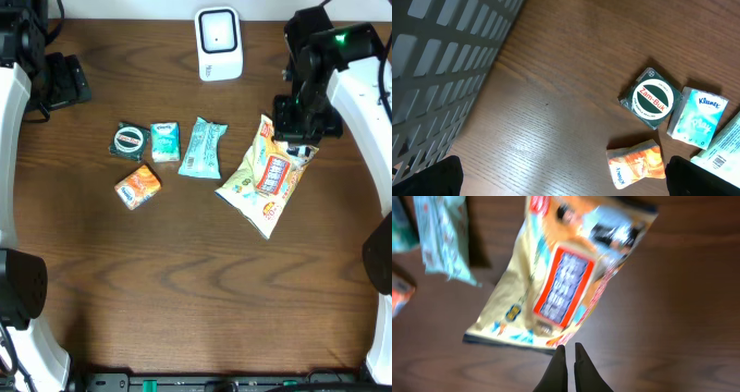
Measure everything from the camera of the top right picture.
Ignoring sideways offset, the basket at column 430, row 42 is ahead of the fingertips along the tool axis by 6.1 centimetres.
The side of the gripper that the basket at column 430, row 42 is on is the left.
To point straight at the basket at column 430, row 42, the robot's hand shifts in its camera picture up.
